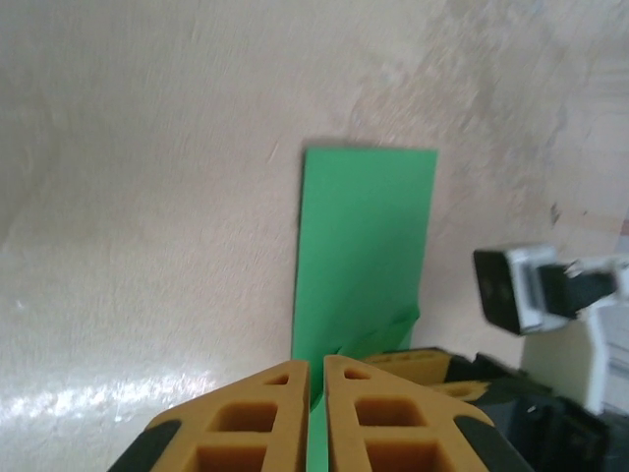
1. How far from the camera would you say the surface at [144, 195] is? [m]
0.118 metres
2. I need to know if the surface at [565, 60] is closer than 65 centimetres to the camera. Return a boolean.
true
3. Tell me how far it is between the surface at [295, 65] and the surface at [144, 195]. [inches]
2.8 inches
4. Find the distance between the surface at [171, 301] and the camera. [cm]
13.2 centimetres
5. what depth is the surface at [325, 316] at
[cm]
18.6 centimetres
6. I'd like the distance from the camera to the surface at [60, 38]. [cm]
9.6 centimetres
